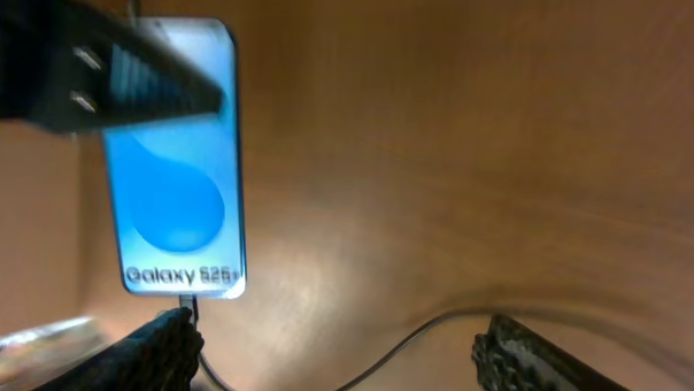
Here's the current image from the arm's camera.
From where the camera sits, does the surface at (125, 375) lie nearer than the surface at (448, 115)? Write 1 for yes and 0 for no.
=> 1
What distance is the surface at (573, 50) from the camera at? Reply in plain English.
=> I'd estimate 215 millimetres.
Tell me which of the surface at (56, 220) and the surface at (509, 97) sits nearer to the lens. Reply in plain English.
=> The surface at (509, 97) is nearer.
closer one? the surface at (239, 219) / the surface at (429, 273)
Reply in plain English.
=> The surface at (239, 219), I think.
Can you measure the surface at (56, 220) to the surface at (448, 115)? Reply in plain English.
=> My estimate is 742 millimetres.
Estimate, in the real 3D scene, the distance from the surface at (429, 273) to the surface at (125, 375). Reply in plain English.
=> 242 millimetres or so.
